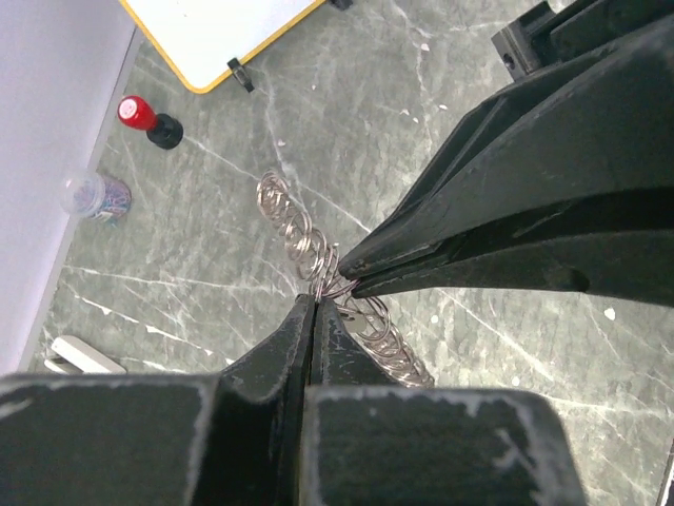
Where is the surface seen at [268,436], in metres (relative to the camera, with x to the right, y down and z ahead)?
(-0.008, 0.022, 0.051)

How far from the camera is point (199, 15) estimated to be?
18.29 inches

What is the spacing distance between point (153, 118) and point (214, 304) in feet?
0.754

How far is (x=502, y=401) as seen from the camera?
0.034 metres

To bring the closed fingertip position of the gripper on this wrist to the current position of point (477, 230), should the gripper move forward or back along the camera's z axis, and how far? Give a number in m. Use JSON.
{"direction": "back", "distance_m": 0.038}

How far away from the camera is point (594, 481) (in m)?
0.367

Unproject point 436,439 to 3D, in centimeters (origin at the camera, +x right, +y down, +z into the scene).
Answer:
(0.8, 1.4, 3.2)

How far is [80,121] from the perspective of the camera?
0.551 m

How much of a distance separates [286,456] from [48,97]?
60.9cm

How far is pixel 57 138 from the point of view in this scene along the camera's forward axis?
529 millimetres

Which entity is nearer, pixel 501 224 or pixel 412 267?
pixel 501 224

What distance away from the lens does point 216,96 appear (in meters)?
0.519

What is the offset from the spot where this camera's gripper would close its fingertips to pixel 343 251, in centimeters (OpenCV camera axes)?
(0.7, -2.3, 30.3)

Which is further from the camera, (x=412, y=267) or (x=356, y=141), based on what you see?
(x=356, y=141)

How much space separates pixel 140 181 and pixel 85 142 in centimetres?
11.4

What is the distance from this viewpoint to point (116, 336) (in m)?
0.513

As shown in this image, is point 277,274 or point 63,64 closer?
point 277,274

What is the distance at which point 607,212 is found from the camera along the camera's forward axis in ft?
0.271

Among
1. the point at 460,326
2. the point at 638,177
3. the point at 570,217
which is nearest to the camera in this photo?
the point at 638,177

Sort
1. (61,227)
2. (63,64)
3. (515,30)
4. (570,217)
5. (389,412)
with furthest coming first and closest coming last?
(61,227) → (63,64) → (515,30) → (570,217) → (389,412)

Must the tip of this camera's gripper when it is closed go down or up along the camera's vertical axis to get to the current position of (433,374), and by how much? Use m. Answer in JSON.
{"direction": "down", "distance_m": 0.100}

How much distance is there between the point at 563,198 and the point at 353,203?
37.6 cm

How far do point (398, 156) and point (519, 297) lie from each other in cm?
19.2

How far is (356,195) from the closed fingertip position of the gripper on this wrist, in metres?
0.320

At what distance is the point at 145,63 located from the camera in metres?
0.555

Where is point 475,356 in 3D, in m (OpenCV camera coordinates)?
(0.137, 0.099, 0.405)

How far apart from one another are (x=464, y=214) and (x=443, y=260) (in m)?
0.020
